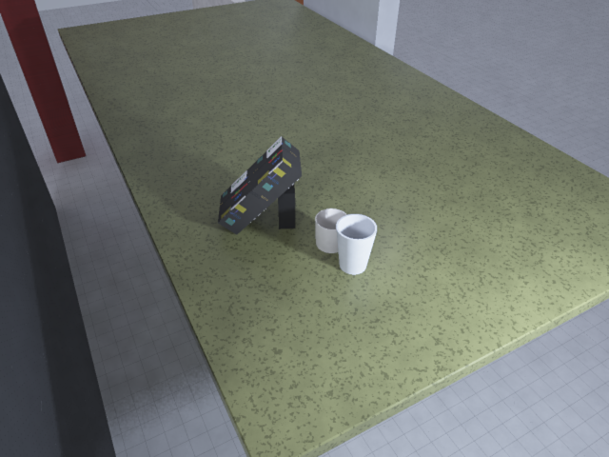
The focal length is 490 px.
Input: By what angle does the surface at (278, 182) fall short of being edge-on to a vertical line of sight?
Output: 0°
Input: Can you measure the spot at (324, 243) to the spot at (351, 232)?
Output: 5 cm
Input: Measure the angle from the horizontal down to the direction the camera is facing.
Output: 40°
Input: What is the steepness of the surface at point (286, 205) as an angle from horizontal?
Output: 90°
